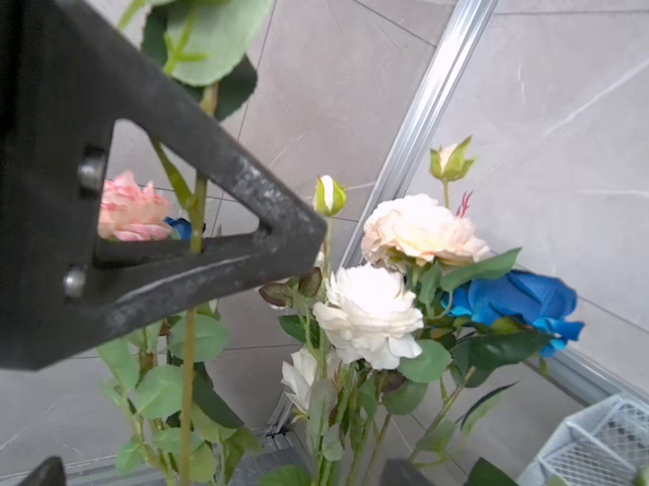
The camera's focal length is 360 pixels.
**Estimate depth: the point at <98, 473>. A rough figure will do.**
48 cm, roughly.

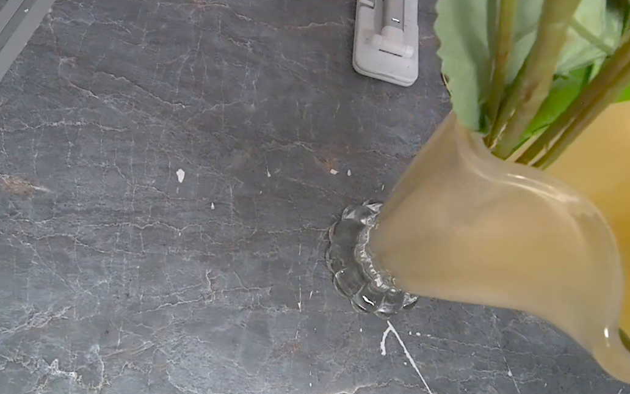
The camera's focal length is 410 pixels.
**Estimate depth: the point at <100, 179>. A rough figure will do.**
30 cm, roughly.

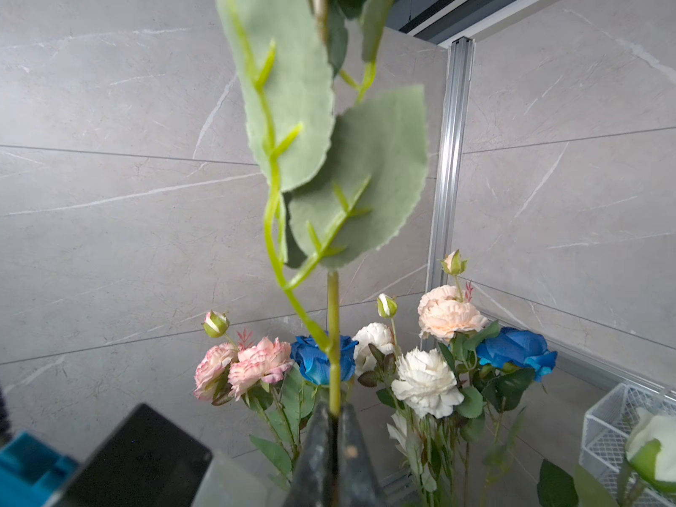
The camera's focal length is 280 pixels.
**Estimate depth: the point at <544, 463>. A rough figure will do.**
33 cm, roughly.

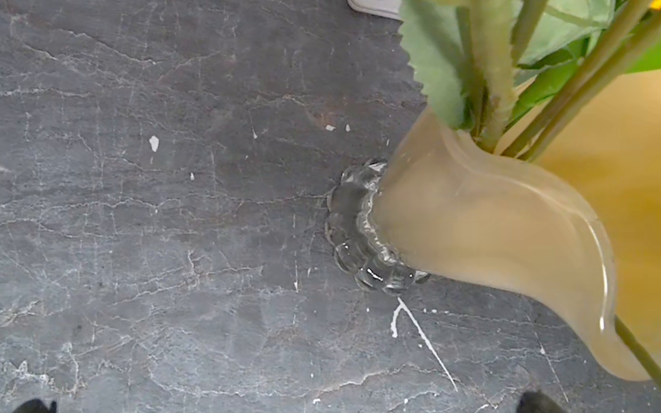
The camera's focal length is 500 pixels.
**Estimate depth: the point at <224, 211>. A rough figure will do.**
34 cm, roughly.

